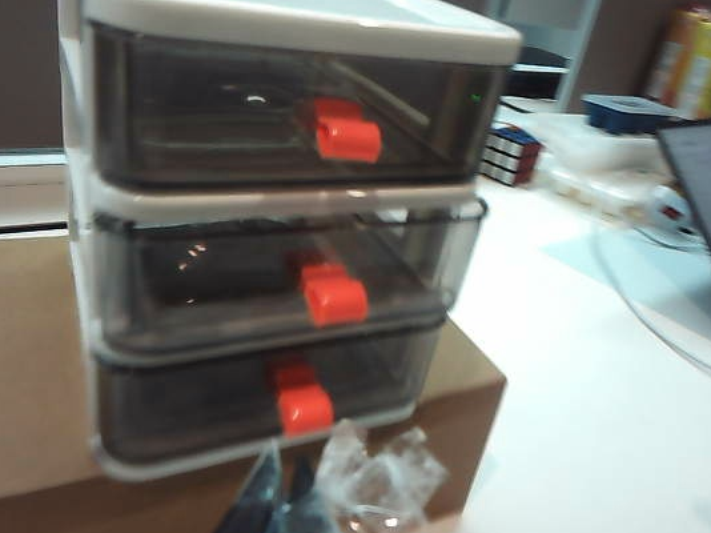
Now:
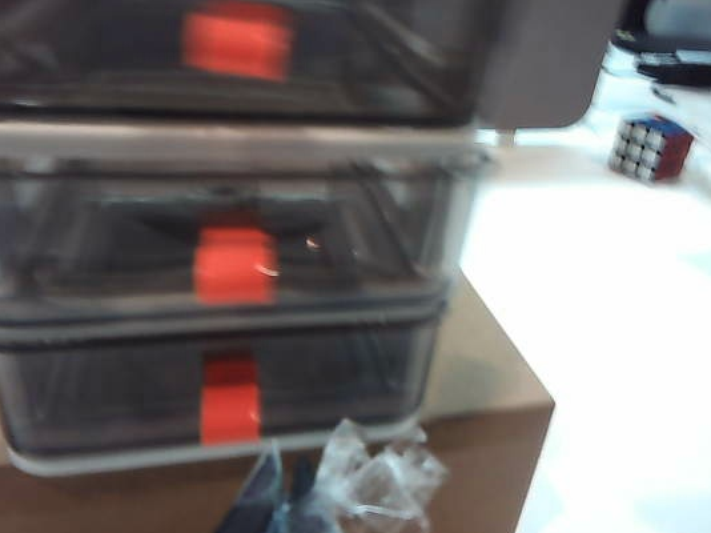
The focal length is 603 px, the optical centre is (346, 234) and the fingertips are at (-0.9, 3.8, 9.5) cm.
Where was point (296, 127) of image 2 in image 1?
[362, 187]
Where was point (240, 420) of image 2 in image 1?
[312, 413]
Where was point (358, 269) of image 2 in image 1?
[389, 291]
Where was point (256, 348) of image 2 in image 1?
[307, 357]
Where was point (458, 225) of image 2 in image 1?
[465, 255]
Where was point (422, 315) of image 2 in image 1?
[432, 322]
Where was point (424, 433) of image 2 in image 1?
[418, 414]
